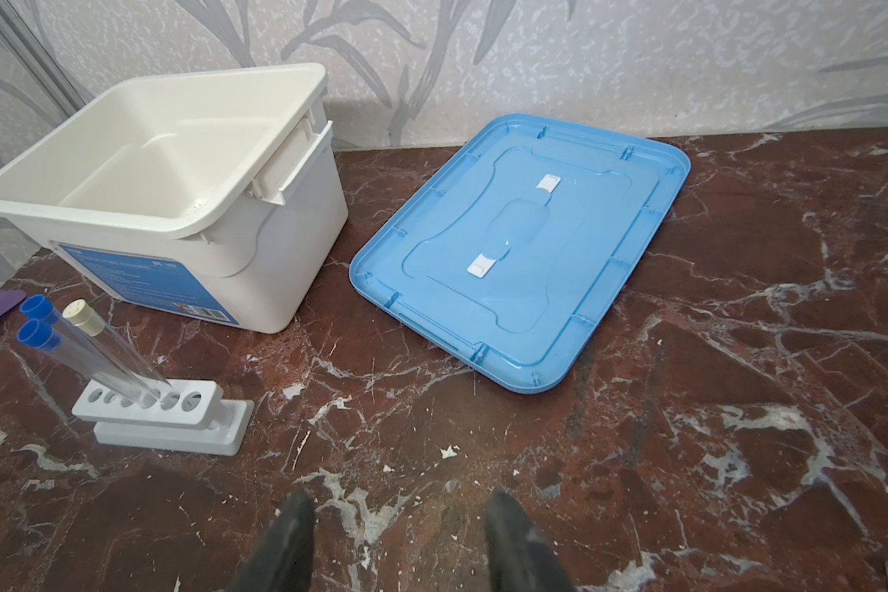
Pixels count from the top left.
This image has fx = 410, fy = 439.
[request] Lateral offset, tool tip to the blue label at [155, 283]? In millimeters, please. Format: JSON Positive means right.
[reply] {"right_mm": -237}
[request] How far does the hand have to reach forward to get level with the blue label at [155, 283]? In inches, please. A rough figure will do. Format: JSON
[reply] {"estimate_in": 12}
